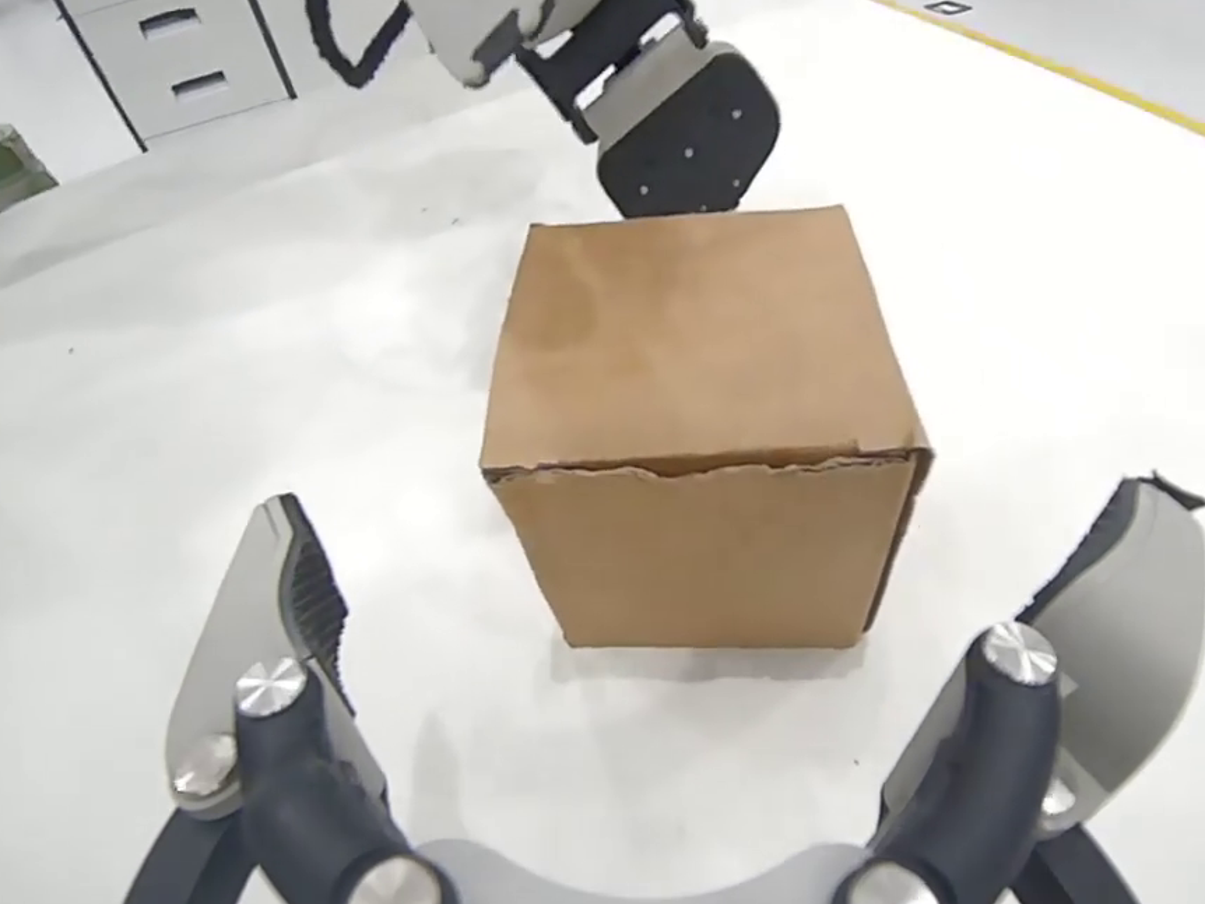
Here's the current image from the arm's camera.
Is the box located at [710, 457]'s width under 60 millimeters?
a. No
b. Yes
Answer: a
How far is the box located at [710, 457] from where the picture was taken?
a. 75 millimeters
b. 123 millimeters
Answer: b
